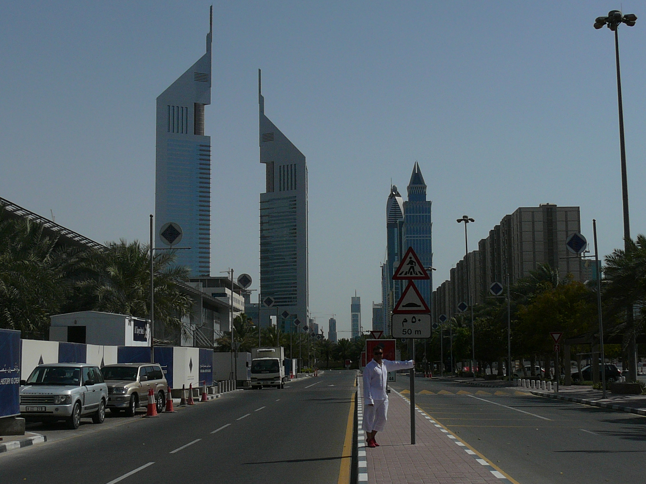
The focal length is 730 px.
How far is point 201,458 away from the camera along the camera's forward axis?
1348 centimetres

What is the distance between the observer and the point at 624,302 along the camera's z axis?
3466 cm

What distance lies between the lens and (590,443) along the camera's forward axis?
1569 centimetres

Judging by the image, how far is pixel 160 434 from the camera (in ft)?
60.4

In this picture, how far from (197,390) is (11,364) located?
21721 millimetres

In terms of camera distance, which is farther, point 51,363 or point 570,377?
point 570,377

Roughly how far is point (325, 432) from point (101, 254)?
29.9 meters

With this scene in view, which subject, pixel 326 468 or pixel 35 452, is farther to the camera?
pixel 35 452

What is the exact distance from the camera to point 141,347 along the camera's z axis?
108 ft

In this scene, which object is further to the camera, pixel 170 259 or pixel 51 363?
pixel 170 259

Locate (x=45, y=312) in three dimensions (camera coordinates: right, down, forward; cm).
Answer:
(-1432, 363, 3772)

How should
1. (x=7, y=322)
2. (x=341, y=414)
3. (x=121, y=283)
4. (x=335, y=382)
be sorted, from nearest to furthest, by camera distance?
(x=341, y=414)
(x=7, y=322)
(x=121, y=283)
(x=335, y=382)

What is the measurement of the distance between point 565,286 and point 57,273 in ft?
115

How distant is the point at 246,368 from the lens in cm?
5600

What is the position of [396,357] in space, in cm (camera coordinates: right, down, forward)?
(257, 405, 2548)

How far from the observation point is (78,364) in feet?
67.6

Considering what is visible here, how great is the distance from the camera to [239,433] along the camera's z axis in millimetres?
18281

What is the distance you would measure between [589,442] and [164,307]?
33080 mm

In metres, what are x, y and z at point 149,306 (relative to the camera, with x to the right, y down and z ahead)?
(-10.43, 3.86, 43.88)

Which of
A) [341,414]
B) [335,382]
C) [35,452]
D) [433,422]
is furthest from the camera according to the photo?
[335,382]

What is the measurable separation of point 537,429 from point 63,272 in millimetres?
32687

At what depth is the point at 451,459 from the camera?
11875 mm

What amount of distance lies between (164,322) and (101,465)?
34778 millimetres
